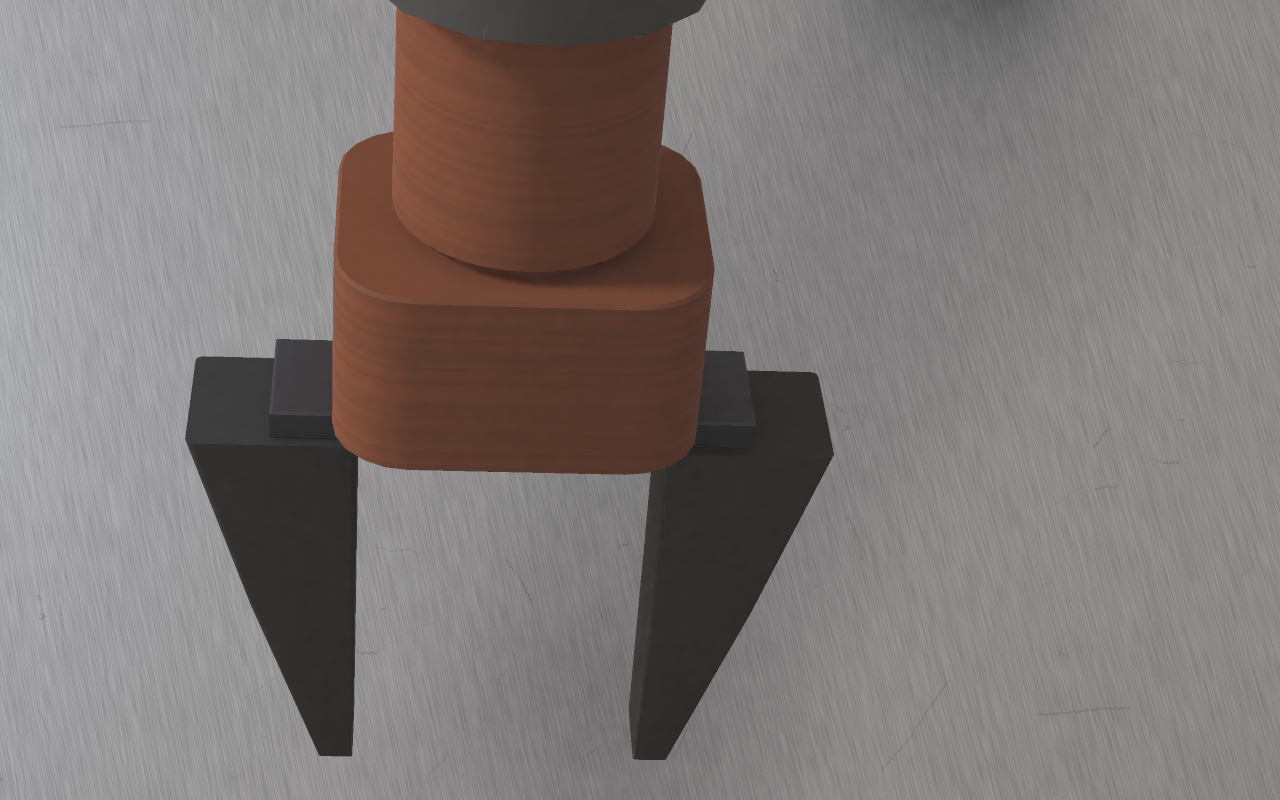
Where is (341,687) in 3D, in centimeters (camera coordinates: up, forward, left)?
(-5.6, 49.6, 5.8)

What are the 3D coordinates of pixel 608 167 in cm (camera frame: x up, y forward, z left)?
(3.8, 41.8, 0.5)

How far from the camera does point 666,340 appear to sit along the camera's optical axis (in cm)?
42.9

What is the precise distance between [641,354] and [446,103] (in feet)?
0.18

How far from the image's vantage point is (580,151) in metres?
0.41

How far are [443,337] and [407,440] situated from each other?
0.074 ft

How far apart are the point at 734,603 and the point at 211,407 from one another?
106 millimetres

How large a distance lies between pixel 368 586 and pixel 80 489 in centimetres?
10.1

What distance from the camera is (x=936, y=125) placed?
2.835ft

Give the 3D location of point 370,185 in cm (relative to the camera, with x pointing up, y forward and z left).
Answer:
(3.8, 44.8, 4.7)

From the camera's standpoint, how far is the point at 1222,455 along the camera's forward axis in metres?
0.84

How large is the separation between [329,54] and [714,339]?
165 millimetres

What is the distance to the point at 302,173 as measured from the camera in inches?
33.93

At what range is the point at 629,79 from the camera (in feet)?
1.35

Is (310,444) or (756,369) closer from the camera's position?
(310,444)

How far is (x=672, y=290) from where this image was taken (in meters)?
0.43

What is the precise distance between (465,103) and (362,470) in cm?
44.0

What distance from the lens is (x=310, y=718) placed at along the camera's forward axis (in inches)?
19.71

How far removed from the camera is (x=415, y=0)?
394 millimetres

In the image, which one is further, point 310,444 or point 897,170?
point 897,170
